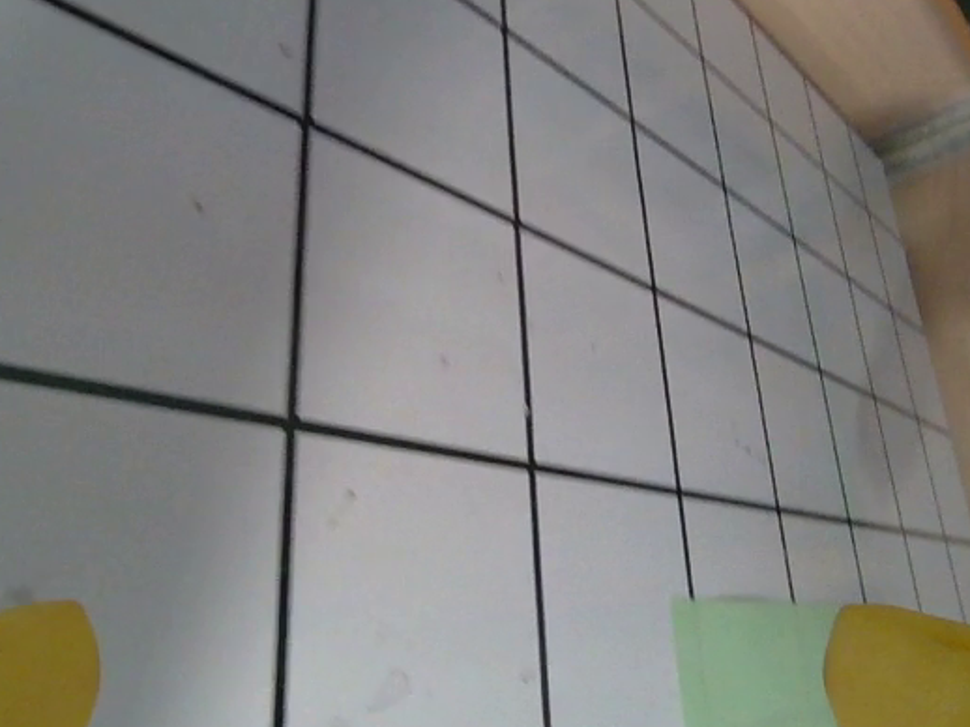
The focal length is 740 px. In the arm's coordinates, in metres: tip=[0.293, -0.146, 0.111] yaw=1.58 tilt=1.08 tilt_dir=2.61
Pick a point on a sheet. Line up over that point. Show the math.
Sheet: pixel (751, 705)
Going straight down, the gripper lands at: (134, 653)
Gap right in the picture ≈ 0.278 m
Gap up in the picture ≈ -0.016 m
Picture right, in the arm's axes = (cos(yaw), sin(yaw)) = (cos(1.58), sin(1.58)) = (-0.009, 1.000)
Picture up, in the arm's axes = (-sin(yaw), cos(yaw)) = (-1.000, -0.009)
Move = gap right · picture right + gap up · picture up = 0.278 · (-0.009, 1.000) + (-0.016) · (-1.000, -0.009) = (0.013, 0.278) m
Target = tip + move = (0.293, -0.146) + (0.013, 0.278) = (0.306, 0.132) m
Length of the move = √(0.013² + 0.278²) = 0.278 m
Lined up already (within 0.02 m)? 0.278 ≥ 0.02, so no
